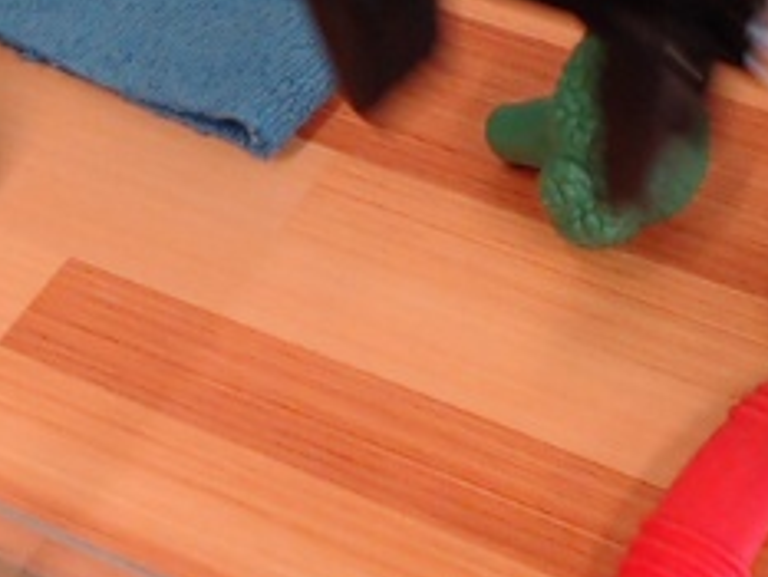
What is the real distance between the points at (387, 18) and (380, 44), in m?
0.005
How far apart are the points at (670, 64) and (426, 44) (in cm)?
8.0
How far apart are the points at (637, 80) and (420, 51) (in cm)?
7.1
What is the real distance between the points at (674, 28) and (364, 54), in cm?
7.2
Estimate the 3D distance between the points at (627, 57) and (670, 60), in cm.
0.8
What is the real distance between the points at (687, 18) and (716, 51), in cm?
1.1
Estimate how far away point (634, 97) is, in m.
0.348
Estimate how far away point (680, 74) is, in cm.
33.8
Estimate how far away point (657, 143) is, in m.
0.354
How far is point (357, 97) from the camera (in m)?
0.397
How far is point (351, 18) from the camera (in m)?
0.378
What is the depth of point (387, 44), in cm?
39.3
